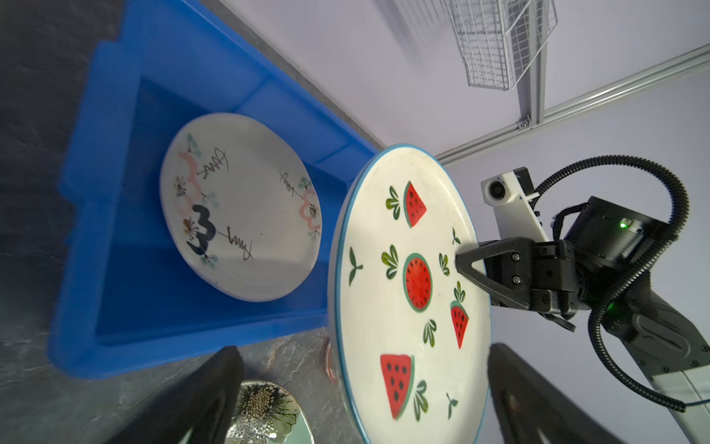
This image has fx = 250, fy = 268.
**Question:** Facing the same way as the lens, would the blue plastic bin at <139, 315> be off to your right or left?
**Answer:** left

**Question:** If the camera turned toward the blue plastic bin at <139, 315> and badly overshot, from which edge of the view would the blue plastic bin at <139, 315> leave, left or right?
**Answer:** right

